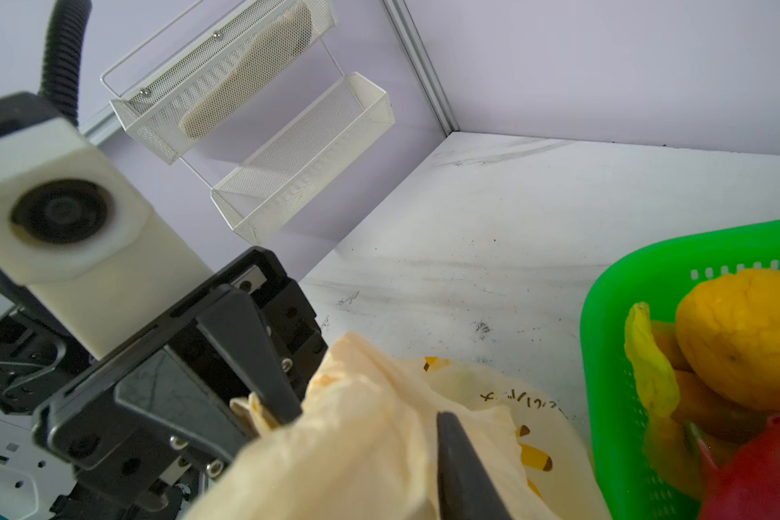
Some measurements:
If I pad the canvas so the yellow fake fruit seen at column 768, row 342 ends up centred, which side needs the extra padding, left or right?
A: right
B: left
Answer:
A
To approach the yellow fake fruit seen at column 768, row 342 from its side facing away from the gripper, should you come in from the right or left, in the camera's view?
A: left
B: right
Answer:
B
